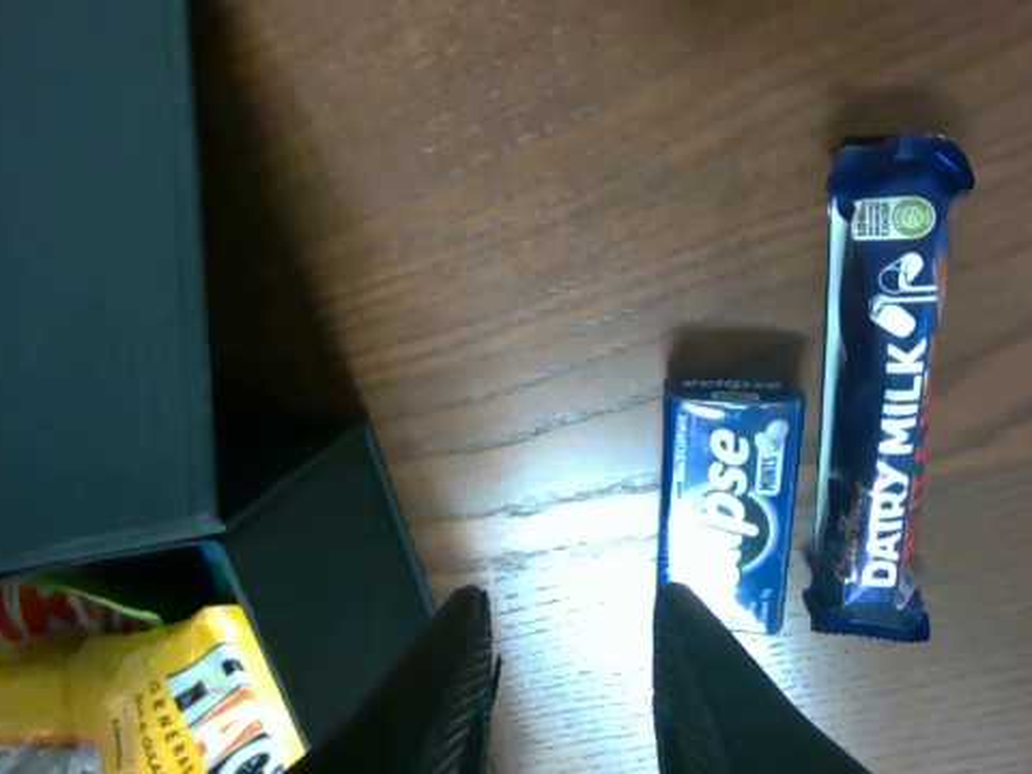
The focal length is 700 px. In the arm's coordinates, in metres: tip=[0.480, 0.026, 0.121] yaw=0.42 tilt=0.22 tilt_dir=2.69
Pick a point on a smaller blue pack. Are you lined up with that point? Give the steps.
Smaller blue pack: pixel (734, 418)
Going straight down, the gripper lands at: (625, 390)
Gap right in the image ≈ 0.031 m
Gap up in the image ≈ -0.001 m
Image right, in the arm's axes = (cos(yaw), sin(yaw)) = (cos(0.42), sin(0.42)) = (0.913, 0.408)
Image up, in the arm's axes = (-sin(yaw), cos(yaw)) = (-0.408, 0.913)
Move = gap right × image right + gap up × image up = 0.031 × (0.913, 0.408) + (-0.001) × (-0.408, 0.913) = (0.029, 0.012) m
New position = tip + move = (0.480, 0.026) + (0.029, 0.012) = (0.509, 0.038) m
Distance to move = √(0.029² + 0.012²) = 0.031 m
Lined up (within 0.02 m)? 0.031 ≥ 0.02, so no
